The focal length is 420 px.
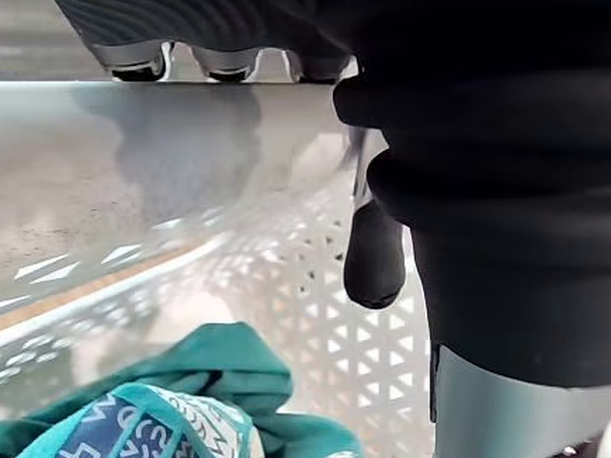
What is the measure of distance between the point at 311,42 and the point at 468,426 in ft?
0.277

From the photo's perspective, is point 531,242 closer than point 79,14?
Yes

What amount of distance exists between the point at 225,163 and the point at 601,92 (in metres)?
0.069

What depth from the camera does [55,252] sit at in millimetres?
67

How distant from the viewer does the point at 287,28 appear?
91 millimetres

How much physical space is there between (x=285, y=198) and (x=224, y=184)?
0.037m

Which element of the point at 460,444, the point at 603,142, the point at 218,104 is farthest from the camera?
the point at 218,104

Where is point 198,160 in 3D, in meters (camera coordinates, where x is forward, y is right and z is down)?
(0.087, -0.022, -0.014)

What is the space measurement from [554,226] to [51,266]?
0.072 m

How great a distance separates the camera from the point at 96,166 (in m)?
0.067

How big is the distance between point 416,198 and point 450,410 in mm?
35

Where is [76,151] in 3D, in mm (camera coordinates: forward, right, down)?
(65, -36, -12)

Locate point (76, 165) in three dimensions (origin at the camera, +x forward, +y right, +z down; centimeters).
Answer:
(6.5, -3.6, -1.0)

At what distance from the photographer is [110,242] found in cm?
7.9

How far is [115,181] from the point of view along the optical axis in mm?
71

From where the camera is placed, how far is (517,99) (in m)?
0.044

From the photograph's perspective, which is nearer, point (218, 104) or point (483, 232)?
point (483, 232)

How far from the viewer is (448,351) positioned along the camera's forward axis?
0.207ft

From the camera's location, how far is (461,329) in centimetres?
5.9

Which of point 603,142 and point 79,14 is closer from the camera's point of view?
point 603,142

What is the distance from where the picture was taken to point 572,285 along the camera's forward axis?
4.9 centimetres

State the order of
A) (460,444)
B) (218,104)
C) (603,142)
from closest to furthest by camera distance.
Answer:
1. (603,142)
2. (460,444)
3. (218,104)
